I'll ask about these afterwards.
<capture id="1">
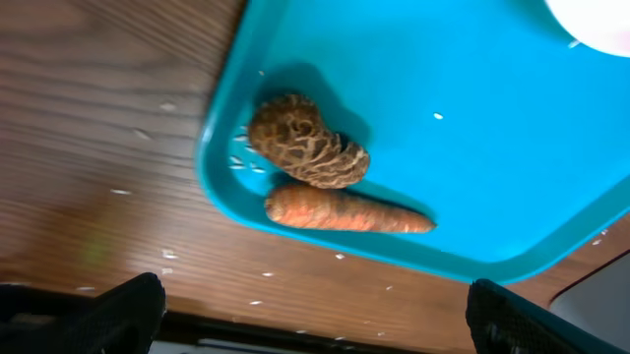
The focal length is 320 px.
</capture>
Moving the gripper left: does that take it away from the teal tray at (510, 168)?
Yes.
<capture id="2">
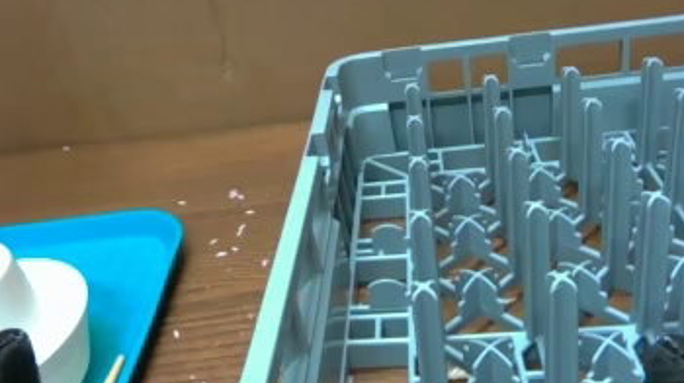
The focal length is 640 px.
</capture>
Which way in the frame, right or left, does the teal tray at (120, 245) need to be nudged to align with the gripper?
Right.
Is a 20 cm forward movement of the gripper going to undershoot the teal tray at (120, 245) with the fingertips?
Yes.
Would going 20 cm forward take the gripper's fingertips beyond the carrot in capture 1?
Yes.
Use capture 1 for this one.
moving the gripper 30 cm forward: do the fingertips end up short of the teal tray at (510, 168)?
No.
